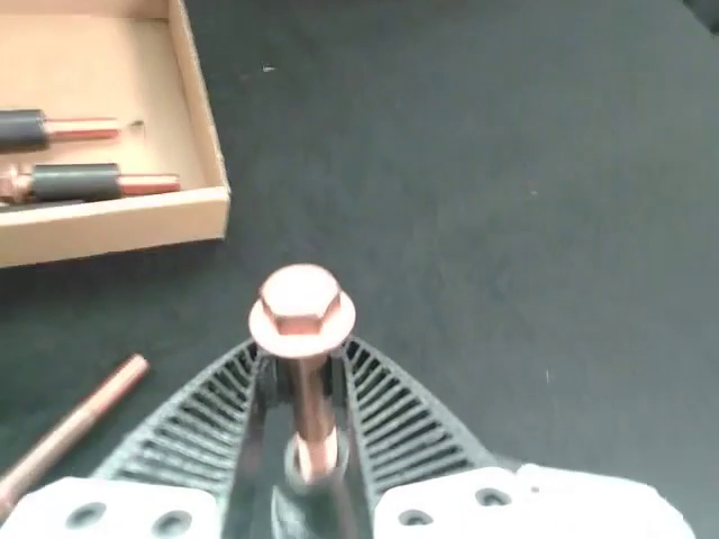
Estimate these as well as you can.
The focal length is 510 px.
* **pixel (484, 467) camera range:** 81 mm
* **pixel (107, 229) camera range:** 229 mm
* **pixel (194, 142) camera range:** 275 mm
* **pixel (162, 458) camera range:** 84 mm
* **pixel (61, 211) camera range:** 215 mm
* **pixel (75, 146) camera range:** 262 mm
